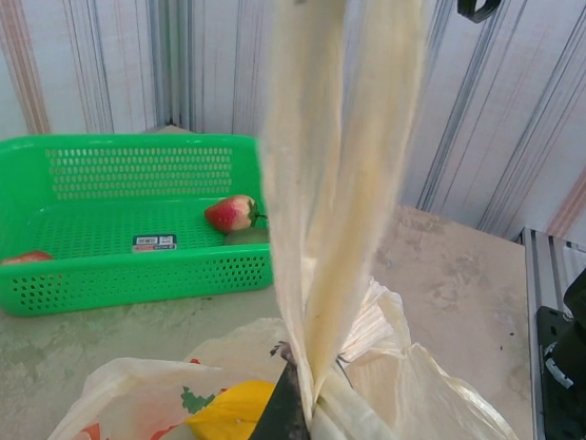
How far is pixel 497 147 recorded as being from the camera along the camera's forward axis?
66.8cm

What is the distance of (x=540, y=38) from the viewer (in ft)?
1.89

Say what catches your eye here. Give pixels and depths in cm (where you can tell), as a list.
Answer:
- handles [336, 190]
- red-green fruit [233, 213]: 54.7 cm
- basket [99, 285]: 41.4 cm

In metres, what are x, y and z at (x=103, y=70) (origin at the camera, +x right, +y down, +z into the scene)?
(-0.321, -0.254, 0.709)

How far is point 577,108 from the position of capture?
596 millimetres

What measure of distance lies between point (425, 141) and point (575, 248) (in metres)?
0.31

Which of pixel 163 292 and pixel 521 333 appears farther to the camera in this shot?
pixel 521 333

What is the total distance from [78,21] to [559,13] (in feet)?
2.29

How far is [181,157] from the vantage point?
1.973ft

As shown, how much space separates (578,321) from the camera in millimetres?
410

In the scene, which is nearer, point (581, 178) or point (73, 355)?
point (73, 355)

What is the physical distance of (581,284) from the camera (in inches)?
15.72

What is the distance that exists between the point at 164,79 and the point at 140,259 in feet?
1.85

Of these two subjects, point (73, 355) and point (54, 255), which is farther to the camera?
point (54, 255)

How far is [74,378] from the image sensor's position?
384 millimetres

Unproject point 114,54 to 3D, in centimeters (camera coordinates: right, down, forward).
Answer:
(-30.7, -28.5, 71.8)

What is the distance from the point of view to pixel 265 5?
71.7 cm

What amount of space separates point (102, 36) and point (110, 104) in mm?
115
